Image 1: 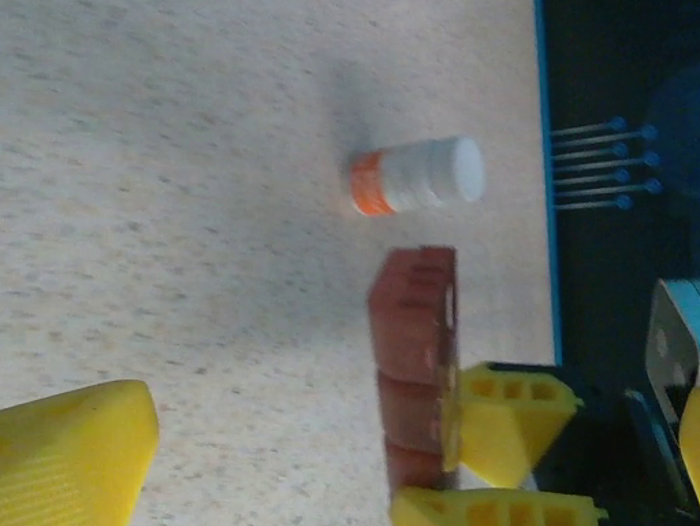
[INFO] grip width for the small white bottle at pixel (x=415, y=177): 4 centimeters
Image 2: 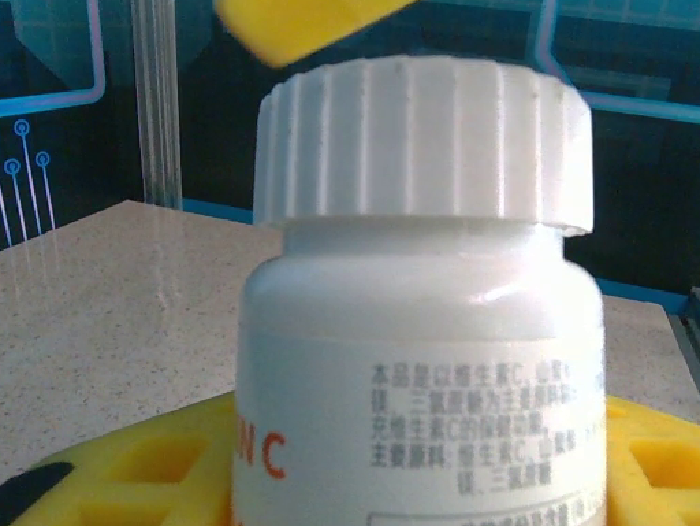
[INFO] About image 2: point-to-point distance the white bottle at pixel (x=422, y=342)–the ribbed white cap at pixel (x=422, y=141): 2 centimeters
